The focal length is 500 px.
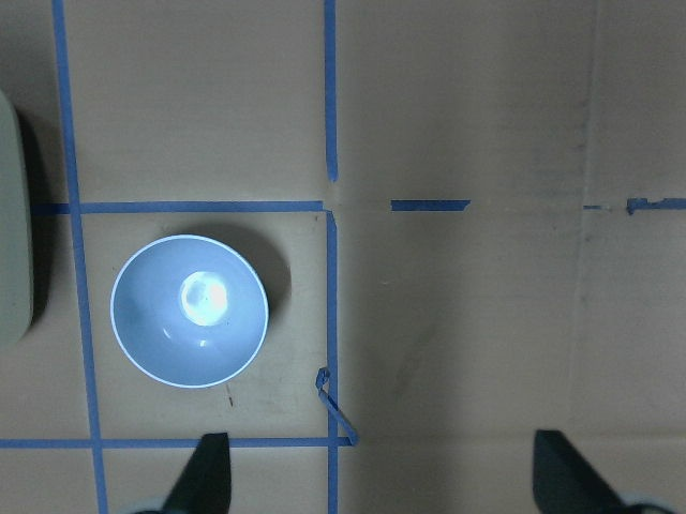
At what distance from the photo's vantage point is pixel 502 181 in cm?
46.4

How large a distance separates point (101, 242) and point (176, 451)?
0.737 feet

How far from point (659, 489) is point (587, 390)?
0.142 m

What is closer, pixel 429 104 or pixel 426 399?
pixel 429 104

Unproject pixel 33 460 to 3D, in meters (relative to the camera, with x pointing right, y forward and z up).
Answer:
(-0.323, 0.507, -0.211)

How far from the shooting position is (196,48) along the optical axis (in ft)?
1.456

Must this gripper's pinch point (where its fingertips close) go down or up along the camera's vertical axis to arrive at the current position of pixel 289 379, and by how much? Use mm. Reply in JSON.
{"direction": "down", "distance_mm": 65}

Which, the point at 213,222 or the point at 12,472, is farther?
the point at 12,472

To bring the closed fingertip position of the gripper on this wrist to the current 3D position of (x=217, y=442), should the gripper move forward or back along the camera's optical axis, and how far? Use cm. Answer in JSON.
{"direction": "back", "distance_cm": 2.5}

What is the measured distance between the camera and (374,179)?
1.522ft

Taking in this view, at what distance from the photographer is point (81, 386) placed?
0.496 meters

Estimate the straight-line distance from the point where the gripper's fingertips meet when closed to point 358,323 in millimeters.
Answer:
327

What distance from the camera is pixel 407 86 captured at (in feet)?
1.479

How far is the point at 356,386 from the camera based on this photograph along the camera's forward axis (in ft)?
1.632

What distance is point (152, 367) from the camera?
446 millimetres

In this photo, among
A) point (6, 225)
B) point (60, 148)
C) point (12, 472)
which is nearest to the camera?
point (6, 225)

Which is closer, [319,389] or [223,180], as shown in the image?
[223,180]

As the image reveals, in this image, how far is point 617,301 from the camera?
48.3 cm

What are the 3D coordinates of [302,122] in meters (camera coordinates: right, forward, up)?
(-0.041, 0.455, 0.123)

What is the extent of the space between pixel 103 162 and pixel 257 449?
319 millimetres

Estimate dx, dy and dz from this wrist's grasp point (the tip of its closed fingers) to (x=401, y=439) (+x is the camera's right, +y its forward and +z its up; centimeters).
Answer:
(4.3, 34.6, -12.9)

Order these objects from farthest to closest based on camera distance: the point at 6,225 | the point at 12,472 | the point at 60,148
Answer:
the point at 12,472
the point at 60,148
the point at 6,225

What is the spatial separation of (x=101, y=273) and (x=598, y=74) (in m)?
0.502

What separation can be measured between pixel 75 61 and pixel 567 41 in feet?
1.454

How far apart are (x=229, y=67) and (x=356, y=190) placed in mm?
158

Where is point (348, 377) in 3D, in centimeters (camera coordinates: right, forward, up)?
(0.1, 49.6, -12.1)

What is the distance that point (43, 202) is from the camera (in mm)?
465
